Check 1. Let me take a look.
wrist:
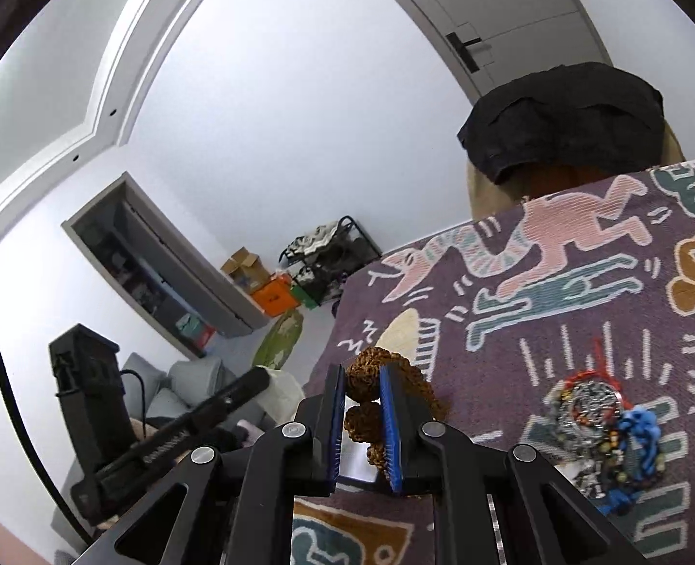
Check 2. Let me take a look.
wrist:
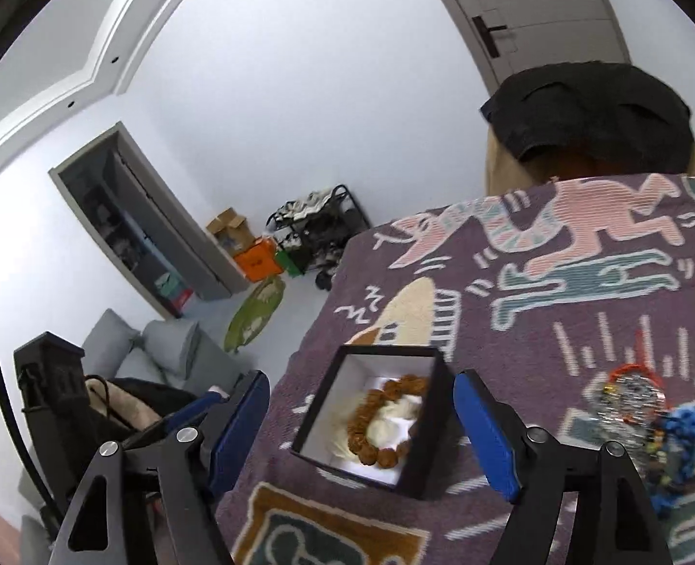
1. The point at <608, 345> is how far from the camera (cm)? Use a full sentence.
The distance from the camera to the point at <608, 345> comes out to 18 cm.
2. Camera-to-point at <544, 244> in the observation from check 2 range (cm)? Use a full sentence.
The point at <544, 244> in the observation from check 2 lies at roughly 31 cm from the camera.
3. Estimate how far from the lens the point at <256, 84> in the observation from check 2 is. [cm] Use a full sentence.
From the lens, the point at <256, 84> in the observation from check 2 is about 150 cm away.
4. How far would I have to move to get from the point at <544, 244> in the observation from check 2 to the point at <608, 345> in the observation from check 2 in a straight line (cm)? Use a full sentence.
The segment joining the point at <544, 244> in the observation from check 2 and the point at <608, 345> in the observation from check 2 has a length of 16 cm.
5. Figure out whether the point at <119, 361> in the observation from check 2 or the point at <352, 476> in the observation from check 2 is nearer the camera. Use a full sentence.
Between the point at <352, 476> in the observation from check 2 and the point at <119, 361> in the observation from check 2, the one closer to the camera is the point at <352, 476> in the observation from check 2.
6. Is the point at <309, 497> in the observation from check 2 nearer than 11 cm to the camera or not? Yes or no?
no
